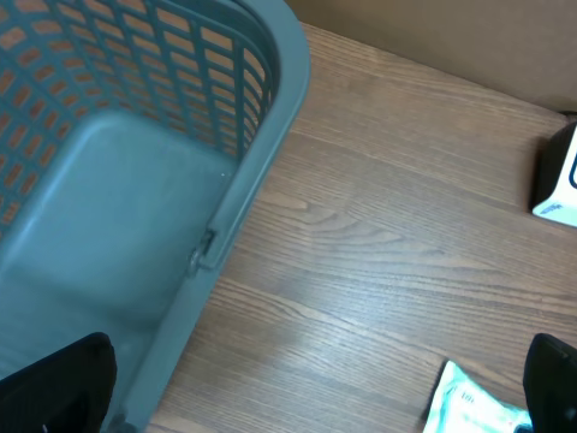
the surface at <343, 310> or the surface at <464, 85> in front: the surface at <343, 310>
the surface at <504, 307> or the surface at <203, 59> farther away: the surface at <504, 307>
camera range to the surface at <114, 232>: 479 millimeters
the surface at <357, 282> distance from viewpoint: 481 millimeters
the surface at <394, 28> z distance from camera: 515 millimeters
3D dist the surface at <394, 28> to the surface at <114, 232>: 445 millimeters
